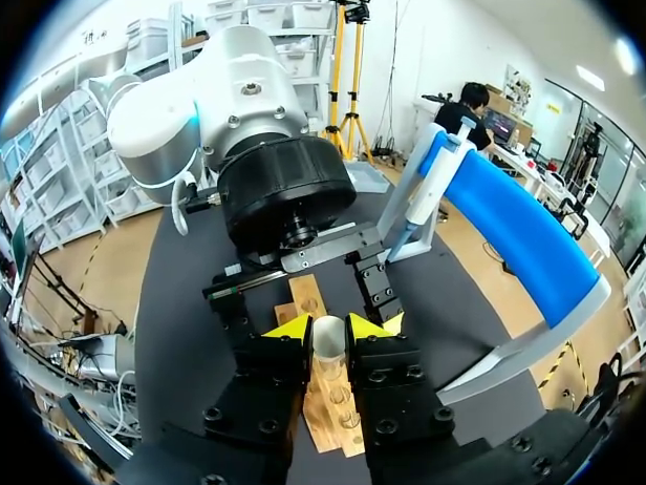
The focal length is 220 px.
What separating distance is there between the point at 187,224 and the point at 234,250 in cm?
18.7

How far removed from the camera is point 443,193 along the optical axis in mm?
240

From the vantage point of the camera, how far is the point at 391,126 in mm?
2350

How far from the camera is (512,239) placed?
0.16m

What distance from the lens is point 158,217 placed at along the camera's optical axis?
1668 millimetres

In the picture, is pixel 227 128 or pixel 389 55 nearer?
pixel 227 128

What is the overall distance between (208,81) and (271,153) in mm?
138

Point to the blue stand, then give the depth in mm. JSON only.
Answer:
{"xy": [520, 232], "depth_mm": 149}

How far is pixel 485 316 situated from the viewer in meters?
0.33

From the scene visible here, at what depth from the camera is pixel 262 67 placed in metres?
0.14

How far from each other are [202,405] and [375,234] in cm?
34.5

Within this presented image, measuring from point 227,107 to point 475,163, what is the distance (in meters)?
0.25

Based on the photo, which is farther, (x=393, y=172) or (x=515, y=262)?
(x=393, y=172)

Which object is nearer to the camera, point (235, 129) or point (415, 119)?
point (235, 129)

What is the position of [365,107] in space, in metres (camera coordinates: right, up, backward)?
(0.460, 1.488, -2.091)

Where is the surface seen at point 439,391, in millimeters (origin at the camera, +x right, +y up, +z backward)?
(172, -225, -242)

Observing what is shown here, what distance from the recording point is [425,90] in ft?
6.75

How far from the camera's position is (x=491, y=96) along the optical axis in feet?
6.26
